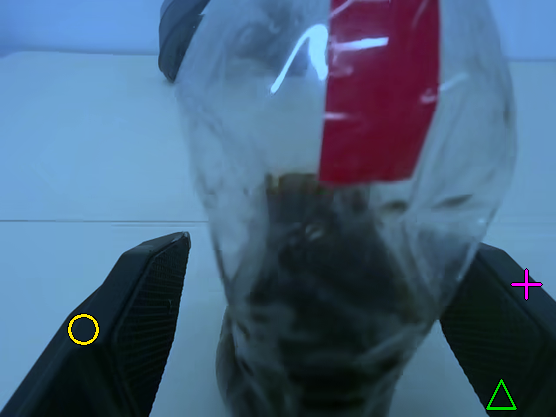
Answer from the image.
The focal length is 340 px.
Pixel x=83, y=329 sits 6 cm from the camera.
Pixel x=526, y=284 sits 7 cm from the camera.
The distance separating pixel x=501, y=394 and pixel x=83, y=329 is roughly 8 cm.
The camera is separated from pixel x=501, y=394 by 7 cm.
